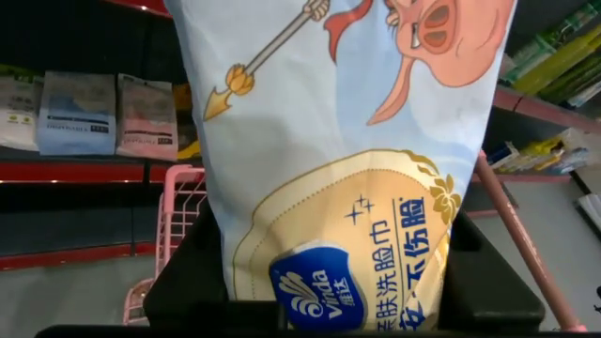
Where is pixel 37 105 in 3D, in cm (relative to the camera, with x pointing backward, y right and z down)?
(-57.7, -50.1, -12.5)

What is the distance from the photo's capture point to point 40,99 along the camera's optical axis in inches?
23.04

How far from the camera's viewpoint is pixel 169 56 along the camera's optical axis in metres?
0.73

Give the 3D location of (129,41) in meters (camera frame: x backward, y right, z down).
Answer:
(-0.671, -0.377, -0.288)

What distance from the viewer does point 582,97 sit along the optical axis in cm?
104.4

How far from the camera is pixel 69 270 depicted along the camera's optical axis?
882mm

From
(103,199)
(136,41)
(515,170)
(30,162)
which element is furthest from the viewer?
(515,170)

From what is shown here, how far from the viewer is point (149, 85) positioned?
28.08 inches

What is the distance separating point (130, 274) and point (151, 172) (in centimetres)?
49.0

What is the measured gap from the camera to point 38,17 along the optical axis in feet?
1.90

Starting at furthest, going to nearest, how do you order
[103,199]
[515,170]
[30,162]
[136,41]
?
[515,170], [103,199], [136,41], [30,162]

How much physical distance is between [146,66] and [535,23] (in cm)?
95.7

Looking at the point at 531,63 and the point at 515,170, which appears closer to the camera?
the point at 531,63

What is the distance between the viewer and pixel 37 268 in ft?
2.76

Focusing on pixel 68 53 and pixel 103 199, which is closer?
pixel 68 53

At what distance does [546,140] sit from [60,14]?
1.96 m

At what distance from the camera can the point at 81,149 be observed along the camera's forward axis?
22.30 inches

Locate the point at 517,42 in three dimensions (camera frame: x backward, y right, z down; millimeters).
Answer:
(-778, 568, -332)

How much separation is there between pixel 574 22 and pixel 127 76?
3.535ft

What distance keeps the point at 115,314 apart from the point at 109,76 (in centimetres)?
67.9

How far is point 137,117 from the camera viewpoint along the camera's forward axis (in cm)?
64.1

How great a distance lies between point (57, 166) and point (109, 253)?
0.43 meters

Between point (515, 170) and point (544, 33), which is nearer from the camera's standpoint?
point (544, 33)
